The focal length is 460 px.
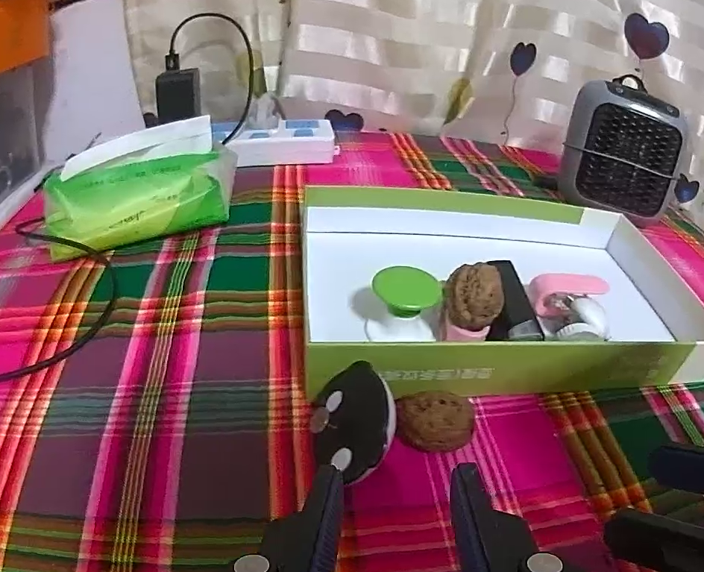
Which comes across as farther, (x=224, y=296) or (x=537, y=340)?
(x=224, y=296)

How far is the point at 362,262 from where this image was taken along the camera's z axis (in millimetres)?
284

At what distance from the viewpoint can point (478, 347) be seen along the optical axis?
0.181 m

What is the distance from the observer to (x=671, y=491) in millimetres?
157

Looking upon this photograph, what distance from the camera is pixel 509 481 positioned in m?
0.165

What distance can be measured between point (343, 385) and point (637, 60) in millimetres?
606

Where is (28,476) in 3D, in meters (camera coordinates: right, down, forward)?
(-0.143, 0.073, 0.150)

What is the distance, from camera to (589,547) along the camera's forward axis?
0.455 ft

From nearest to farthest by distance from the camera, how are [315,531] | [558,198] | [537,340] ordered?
[315,531]
[537,340]
[558,198]

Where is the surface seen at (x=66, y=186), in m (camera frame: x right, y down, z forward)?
(-0.207, -0.080, 0.282)

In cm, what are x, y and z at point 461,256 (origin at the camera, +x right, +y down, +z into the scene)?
(7.2, -2.0, 29.9)

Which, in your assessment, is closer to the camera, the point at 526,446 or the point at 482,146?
the point at 526,446

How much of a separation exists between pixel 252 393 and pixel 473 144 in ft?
1.484

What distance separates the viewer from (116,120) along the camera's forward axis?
48.7cm

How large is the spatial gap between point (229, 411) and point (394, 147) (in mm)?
383

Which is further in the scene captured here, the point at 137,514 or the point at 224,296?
the point at 224,296

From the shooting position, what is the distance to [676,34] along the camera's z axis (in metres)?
0.425

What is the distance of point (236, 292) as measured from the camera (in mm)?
255

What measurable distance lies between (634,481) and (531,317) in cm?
9.3

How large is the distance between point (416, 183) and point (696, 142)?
0.448 meters

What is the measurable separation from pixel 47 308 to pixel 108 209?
81mm

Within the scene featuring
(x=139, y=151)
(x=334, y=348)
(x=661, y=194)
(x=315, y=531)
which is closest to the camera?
(x=315, y=531)

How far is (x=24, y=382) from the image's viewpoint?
192 mm
